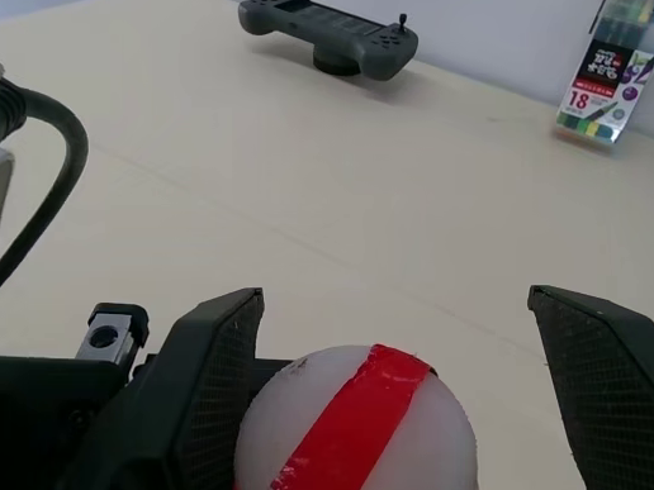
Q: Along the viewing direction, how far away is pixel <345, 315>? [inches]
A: 12.2
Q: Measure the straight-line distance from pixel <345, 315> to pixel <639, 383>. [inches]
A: 9.7
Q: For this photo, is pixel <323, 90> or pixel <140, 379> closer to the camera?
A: pixel <140, 379>
